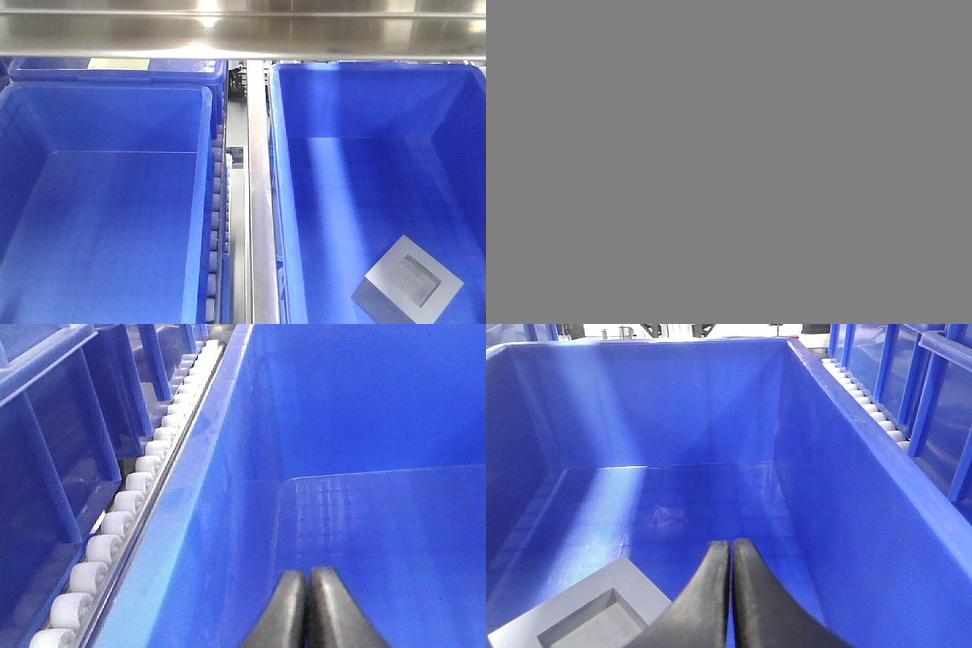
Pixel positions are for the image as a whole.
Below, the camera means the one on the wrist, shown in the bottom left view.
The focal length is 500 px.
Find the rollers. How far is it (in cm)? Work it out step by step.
Location: (107, 540)
Edges: (86, 544), (116, 551)
Span in pixels = sqrt((116 - 86)**2 + (551 - 544)**2) = 31 px
Actual span ~ 2.6 cm
Depth = focal length * actual span / span in pixels = 500 * 2.6 / 31 = 41.9 cm
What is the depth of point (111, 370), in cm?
50.8
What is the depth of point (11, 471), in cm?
36.1
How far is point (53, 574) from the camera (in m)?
0.40
